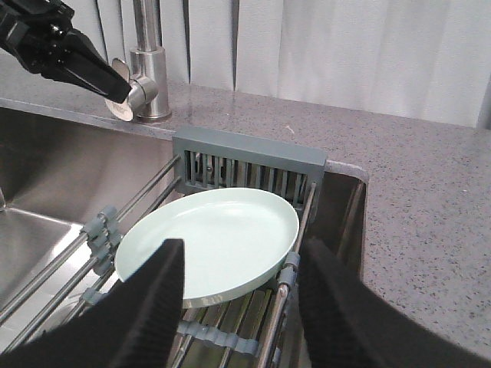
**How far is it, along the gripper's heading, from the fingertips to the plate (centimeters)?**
25.1 cm

